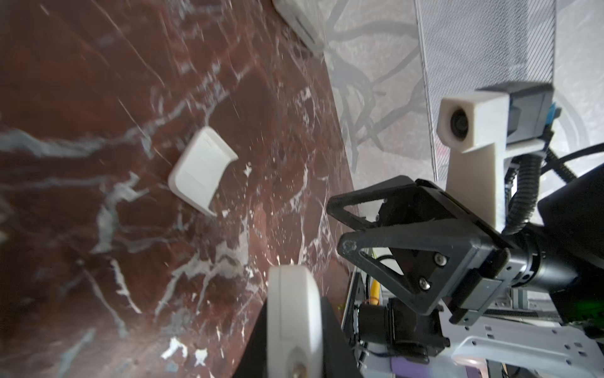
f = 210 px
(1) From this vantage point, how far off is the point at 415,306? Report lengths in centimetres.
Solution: 15.2
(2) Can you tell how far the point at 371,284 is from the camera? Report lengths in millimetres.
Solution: 533
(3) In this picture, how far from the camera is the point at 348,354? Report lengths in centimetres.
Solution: 6.3
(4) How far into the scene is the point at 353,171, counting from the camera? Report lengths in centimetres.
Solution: 65.0
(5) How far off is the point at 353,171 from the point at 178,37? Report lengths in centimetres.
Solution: 55.3
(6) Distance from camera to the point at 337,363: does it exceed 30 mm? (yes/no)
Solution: Yes
